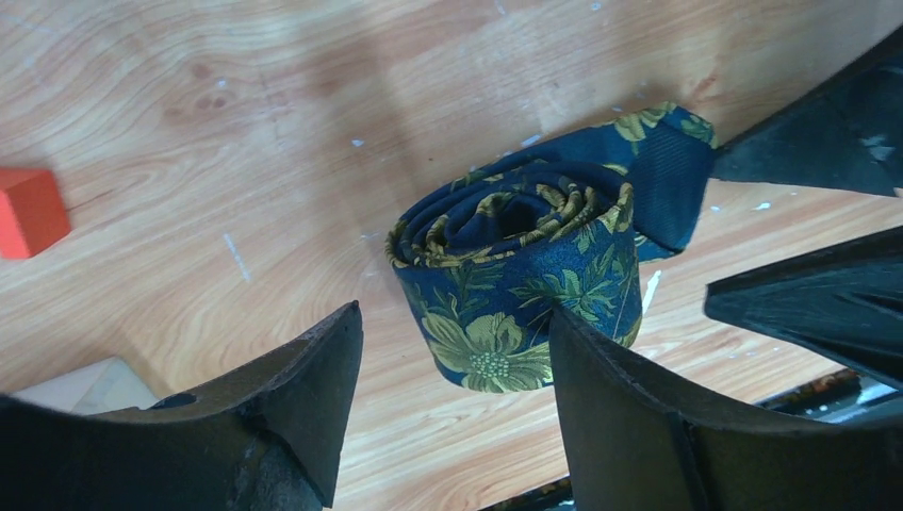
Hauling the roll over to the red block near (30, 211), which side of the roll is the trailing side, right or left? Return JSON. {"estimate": "right"}
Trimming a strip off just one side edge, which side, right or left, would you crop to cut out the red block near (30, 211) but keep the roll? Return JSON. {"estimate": "left"}
